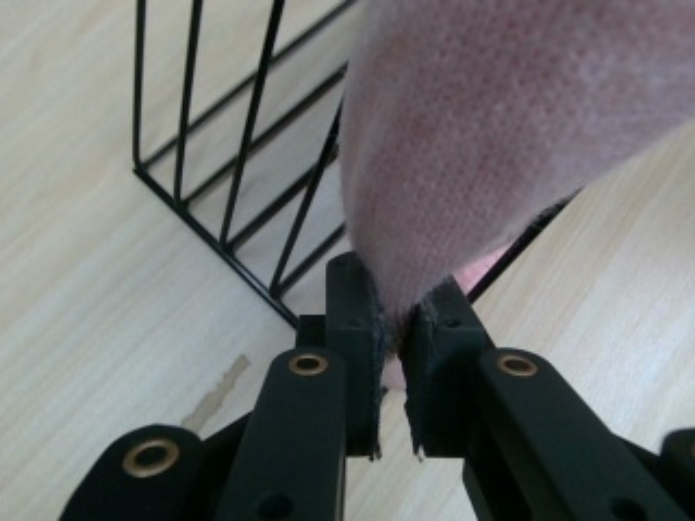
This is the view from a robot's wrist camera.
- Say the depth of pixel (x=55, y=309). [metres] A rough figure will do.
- 0.21 metres
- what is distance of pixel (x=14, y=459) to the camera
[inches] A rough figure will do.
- 8 inches
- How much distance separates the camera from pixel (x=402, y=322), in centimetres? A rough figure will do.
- 9 centimetres
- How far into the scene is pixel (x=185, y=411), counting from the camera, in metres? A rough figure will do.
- 0.20 metres
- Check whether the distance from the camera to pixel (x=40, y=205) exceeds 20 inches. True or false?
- false
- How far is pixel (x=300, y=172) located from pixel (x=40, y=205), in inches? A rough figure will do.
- 5 inches
